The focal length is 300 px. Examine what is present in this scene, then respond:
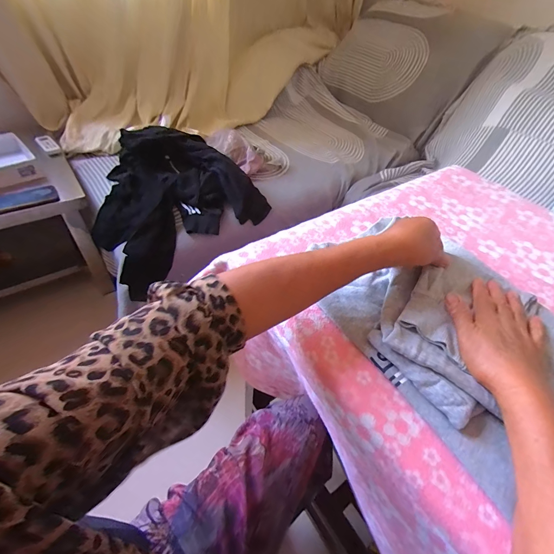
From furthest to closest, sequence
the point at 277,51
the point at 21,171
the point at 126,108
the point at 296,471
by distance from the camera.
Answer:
the point at 277,51 > the point at 126,108 > the point at 21,171 > the point at 296,471

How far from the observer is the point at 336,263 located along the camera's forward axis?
32.6cm

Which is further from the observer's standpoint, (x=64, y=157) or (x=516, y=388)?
(x=64, y=157)

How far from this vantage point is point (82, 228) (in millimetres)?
1157

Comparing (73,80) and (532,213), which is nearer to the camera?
(532,213)

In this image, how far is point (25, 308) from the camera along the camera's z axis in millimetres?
1188

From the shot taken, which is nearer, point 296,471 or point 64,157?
point 296,471

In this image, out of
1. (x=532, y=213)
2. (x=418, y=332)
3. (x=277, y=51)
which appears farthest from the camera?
(x=277, y=51)

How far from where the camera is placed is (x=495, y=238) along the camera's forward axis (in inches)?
20.84

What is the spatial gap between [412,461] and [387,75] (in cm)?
180.9

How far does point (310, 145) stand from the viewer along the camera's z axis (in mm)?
1371

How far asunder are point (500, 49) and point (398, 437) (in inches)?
70.24

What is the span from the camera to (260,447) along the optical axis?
47.2 cm

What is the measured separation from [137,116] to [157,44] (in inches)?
12.23

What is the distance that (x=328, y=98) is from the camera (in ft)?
5.434

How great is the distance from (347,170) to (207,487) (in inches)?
45.19

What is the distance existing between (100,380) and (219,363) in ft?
0.301

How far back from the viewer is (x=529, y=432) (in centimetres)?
25.2

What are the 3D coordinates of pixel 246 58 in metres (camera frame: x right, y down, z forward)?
(-0.157, -1.117, 1.544)

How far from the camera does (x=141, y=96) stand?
1301mm

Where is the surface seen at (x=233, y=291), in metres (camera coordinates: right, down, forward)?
(-0.040, 0.013, 0.276)

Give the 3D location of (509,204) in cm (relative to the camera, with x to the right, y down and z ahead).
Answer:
(47.2, -14.7, 61.3)

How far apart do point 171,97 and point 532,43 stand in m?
1.515
